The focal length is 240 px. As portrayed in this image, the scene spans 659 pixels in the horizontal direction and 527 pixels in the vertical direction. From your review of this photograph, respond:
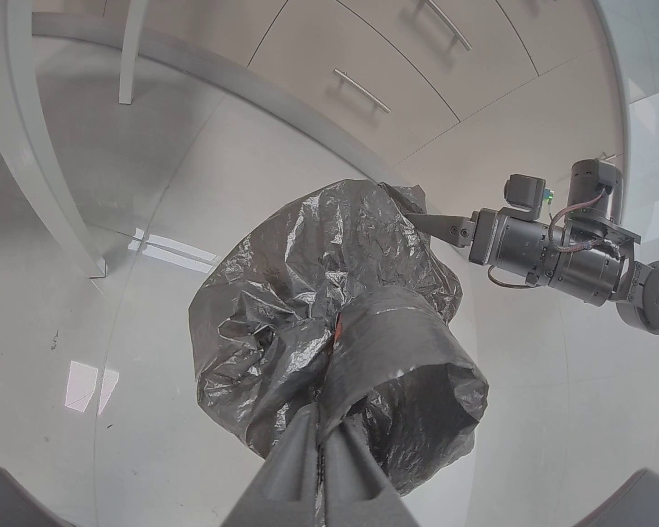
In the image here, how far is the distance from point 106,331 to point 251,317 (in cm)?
29.7

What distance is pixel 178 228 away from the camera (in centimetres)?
34.7

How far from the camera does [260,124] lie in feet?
1.789

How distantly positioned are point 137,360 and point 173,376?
0.056 m

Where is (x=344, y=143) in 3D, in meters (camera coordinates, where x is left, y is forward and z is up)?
(-0.048, 0.654, 0.354)

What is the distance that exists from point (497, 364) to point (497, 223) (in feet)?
3.264

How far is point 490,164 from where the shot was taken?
0.576 meters

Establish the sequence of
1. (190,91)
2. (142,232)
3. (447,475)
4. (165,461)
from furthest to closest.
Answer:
(447,475)
(190,91)
(142,232)
(165,461)

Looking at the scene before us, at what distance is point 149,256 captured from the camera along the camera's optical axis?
30.3 centimetres

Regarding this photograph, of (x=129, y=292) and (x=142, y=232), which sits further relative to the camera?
(x=142, y=232)

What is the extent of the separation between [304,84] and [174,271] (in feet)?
1.557

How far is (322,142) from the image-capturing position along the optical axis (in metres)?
0.667

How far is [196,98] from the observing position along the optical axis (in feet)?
1.470

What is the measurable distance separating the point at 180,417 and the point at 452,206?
3.007 ft

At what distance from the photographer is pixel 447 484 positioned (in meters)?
0.548

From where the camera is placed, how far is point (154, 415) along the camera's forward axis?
0.230m

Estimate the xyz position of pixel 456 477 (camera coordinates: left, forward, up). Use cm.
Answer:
(-49.2, 59.4, -77.4)

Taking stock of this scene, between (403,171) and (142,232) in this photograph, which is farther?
(403,171)

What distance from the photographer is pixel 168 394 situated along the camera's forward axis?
0.832 feet

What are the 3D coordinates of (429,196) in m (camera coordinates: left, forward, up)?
(-0.330, 0.739, 0.224)

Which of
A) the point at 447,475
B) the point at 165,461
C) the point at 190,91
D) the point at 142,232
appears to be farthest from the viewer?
the point at 447,475

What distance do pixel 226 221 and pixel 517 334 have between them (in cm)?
115.2

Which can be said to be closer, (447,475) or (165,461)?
(165,461)
